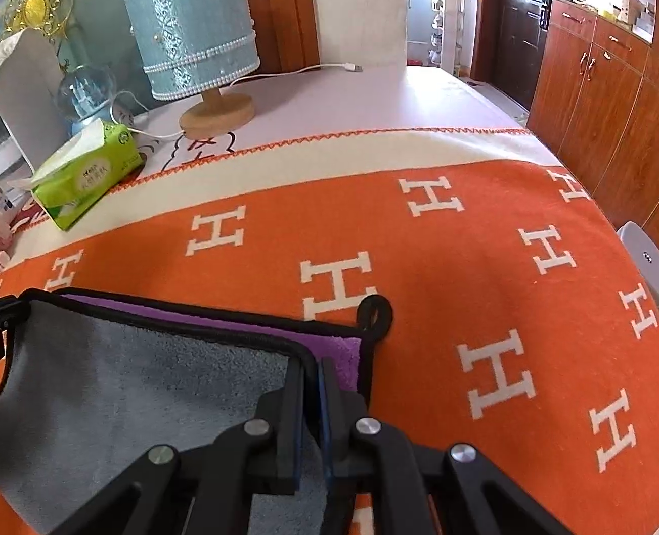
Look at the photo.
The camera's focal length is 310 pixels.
Query: the depth at the point at [389, 466]? Give it in inches. Reply in plain English.
Result: In camera coordinates, the point at [389, 466] has a depth of 2.4in.
Query: How far does the point at [319, 508] sit from the point at [448, 314]? Give it in inches. Reply in plain English.
Result: A string stretched from the point at [448, 314] to the point at [319, 508] would measure 5.1in.
Query: From where this photo was taken, how far away is the point at [319, 508]? Give it in inches. Reply in plain English.
Result: The scene depth at the point at [319, 508] is 4.1in.
Query: Quick one: the point at [162, 356] or the point at [448, 314], which is farther out from the camera? Reply in plain English.
Result: Given the point at [448, 314] and the point at [162, 356], the farther one from the lens is the point at [448, 314].
